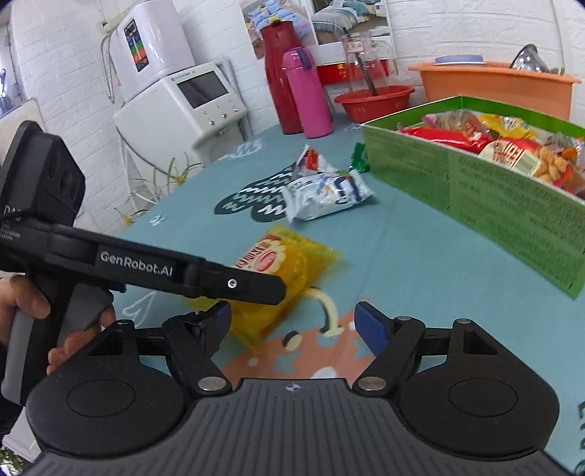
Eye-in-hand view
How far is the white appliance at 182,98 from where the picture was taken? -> 627 mm.
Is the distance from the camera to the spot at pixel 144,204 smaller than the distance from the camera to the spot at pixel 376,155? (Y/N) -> N.
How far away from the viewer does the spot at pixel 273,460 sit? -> 35 mm.
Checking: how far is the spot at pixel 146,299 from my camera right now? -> 261 mm.
